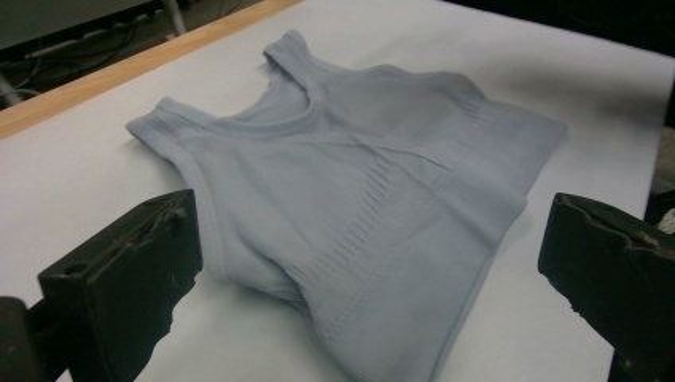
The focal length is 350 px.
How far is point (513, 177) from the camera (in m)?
0.280
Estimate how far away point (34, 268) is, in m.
0.240
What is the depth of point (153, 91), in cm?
38.8
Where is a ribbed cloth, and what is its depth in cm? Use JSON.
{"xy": [362, 180], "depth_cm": 24.9}
